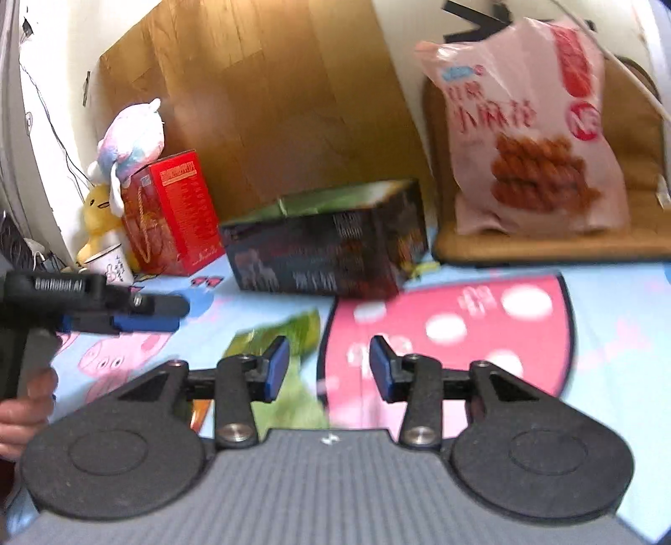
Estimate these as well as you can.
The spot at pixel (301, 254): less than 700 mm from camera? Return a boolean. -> true
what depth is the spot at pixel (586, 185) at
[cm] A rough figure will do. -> 22 cm, roughly.
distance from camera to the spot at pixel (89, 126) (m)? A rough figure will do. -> It's about 0.61 m away.
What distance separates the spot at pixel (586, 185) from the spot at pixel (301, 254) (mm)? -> approx 298 mm
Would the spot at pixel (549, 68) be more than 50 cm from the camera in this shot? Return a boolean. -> false
